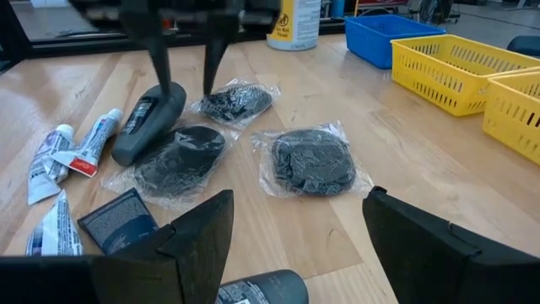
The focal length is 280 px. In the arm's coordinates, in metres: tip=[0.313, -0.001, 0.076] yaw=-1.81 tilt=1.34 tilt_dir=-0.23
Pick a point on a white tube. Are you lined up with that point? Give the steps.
White tube: pixel (47, 174)
Spot straight below the gripper: (296, 295)
Gap right in the picture ≈ -0.206 m
Gap up in the picture ≈ 0.106 m
Picture right, in the arm's axes = (cos(yaw), sin(yaw)) = (cos(-1.81), sin(-1.81)) = (-0.237, -0.972)
Picture up, in the arm's axes = (-sin(yaw), cos(yaw)) = (0.972, -0.237)
Move = gap right × picture right + gap up × picture up = -0.206 × (-0.237, -0.972) + 0.106 × (0.972, -0.237) = (0.152, 0.175) m
Goal = tip + move = (0.313, -0.001) + (0.152, 0.175) = (0.465, 0.174) m
Length of the move = √(0.152² + 0.175²) = 0.232 m
Lined up (within 0.02 m)? 0.232 ≥ 0.02, so no
